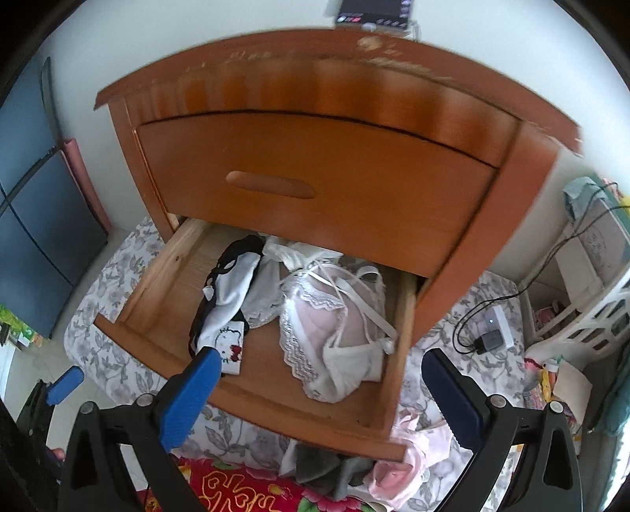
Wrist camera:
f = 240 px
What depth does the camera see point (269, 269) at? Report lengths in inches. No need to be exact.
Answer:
That's 13 in.
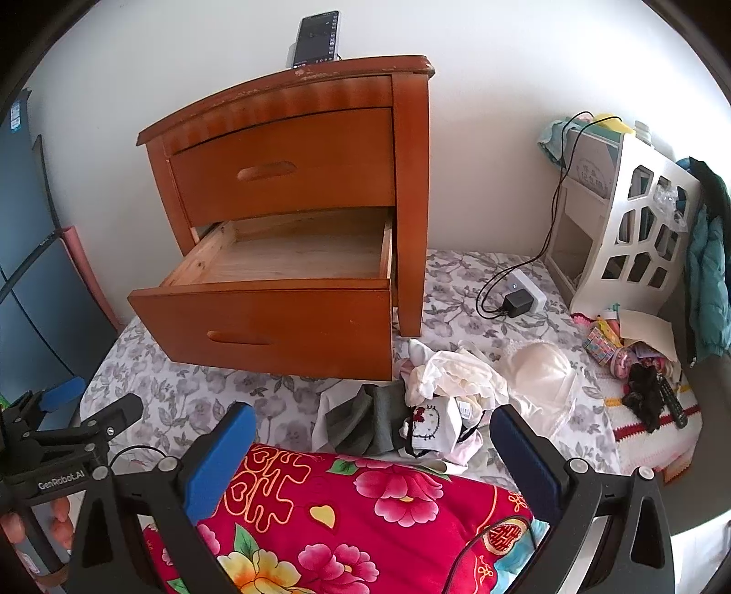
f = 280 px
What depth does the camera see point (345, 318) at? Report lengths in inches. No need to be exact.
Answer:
That's 11 in.
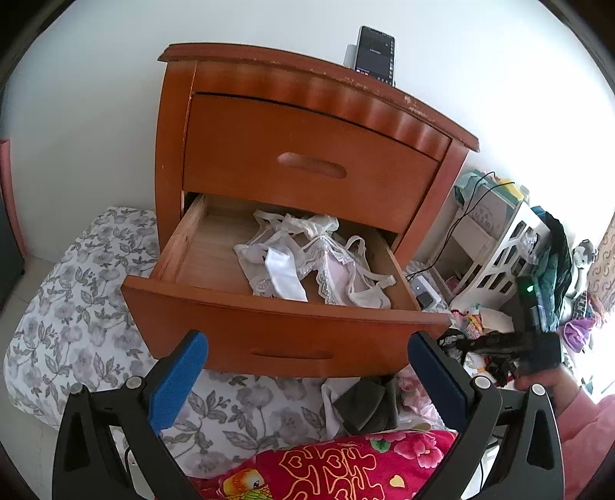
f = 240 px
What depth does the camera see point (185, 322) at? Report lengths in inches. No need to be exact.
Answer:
That's 8 in.
